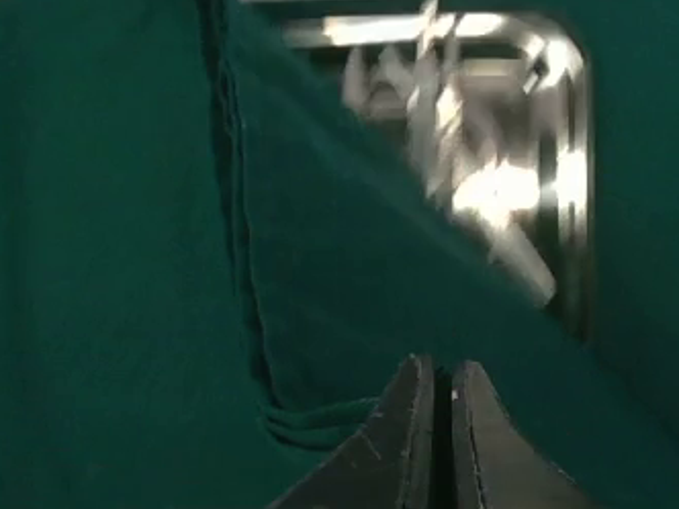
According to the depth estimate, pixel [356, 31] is 349 mm from the camera.
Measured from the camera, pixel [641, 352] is 319 mm away.
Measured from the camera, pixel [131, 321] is 375 mm away.
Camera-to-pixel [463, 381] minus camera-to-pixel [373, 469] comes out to 38 mm.
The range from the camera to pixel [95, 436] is 380 mm.
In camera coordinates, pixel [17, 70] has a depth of 392 mm.
